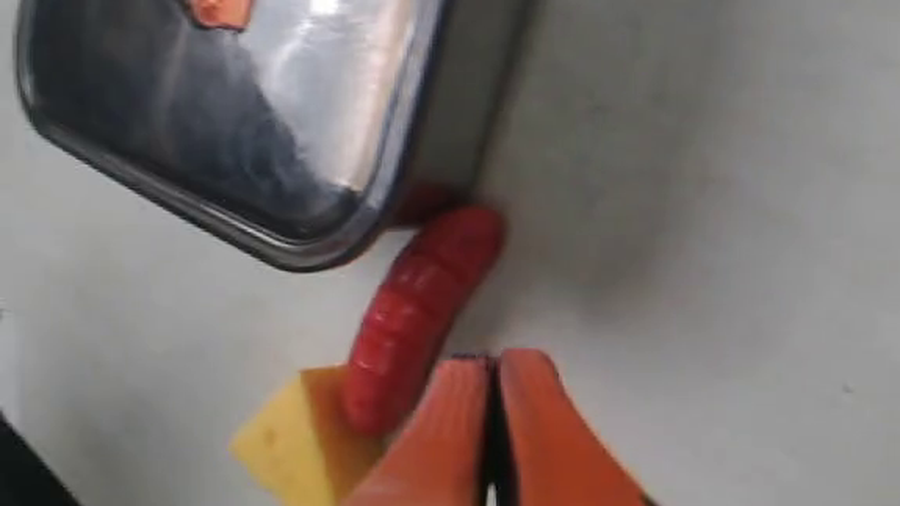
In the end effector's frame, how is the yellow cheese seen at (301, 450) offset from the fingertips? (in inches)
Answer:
2.8 inches to the left, 4.4 inches down and 5.3 inches forward
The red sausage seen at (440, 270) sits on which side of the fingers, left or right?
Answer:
left
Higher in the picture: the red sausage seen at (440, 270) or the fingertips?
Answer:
the red sausage seen at (440, 270)
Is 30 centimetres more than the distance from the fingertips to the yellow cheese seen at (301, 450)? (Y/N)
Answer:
Y
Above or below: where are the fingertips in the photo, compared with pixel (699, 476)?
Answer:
above
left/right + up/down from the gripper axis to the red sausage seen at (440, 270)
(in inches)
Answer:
0.7 inches to the left and 1.7 inches down
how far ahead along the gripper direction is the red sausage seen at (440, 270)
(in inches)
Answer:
5.5 inches
